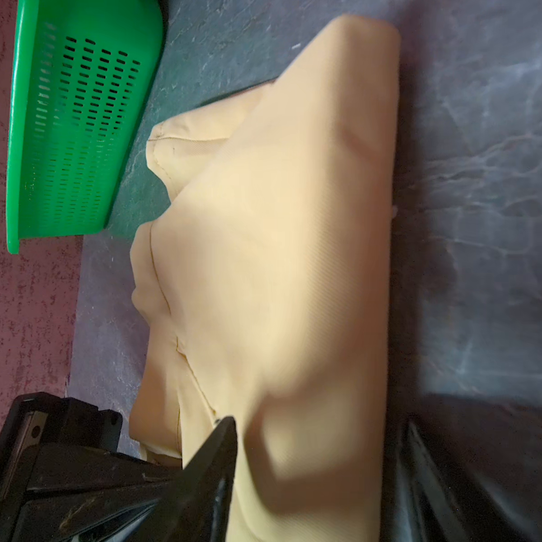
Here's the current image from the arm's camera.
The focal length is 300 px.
**In the camera on the hand, the bright green perforated basket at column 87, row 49 is how much up or down from the gripper center line?
[1] up by 12.5 cm
[2] down by 12.5 cm**
1

**Tell me the along-axis distance from the gripper's tips to the bright green perforated basket.
[1] 13.1 cm
[2] 7.2 cm
[3] 24.0 cm
[4] 43.9 cm**
3

**left or right of the gripper, the bright green perforated basket?
[1] right
[2] left**
2

